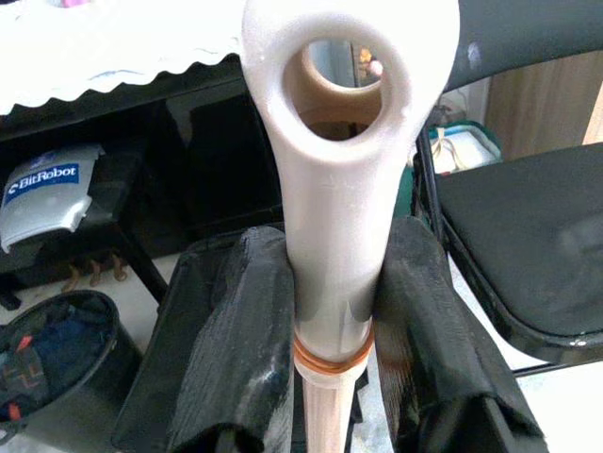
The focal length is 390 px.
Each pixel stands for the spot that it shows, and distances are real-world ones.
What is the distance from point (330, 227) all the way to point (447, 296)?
0.024 meters

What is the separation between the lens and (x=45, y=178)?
0.784 m

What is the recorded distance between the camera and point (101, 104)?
67.1cm

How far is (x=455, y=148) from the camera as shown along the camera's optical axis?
1.041 metres

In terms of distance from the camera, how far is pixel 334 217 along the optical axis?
67 mm

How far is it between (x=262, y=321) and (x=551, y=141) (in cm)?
123.4

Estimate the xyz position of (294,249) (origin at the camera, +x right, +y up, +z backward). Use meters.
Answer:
(-0.002, -0.005, -0.078)

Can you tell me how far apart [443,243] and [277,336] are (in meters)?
0.593

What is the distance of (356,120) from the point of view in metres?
0.069

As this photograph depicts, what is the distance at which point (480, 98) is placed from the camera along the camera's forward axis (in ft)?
4.121

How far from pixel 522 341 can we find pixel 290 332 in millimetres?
496

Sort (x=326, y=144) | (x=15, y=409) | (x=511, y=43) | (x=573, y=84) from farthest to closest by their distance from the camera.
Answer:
(x=573, y=84), (x=15, y=409), (x=511, y=43), (x=326, y=144)

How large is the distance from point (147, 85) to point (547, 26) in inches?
24.50

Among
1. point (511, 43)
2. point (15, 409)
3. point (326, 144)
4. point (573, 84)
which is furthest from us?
point (573, 84)

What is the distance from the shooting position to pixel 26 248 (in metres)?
0.734

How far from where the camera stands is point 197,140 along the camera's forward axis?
2.992ft

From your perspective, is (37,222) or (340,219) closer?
(340,219)

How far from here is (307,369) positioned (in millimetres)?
105

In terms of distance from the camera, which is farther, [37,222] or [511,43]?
[37,222]

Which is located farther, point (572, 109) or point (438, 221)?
point (572, 109)

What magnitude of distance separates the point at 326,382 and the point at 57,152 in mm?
928

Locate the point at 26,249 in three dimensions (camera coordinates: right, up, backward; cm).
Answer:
(-52.8, -4.8, -73.7)

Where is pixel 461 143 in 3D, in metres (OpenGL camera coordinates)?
(0.435, 0.221, -1.052)
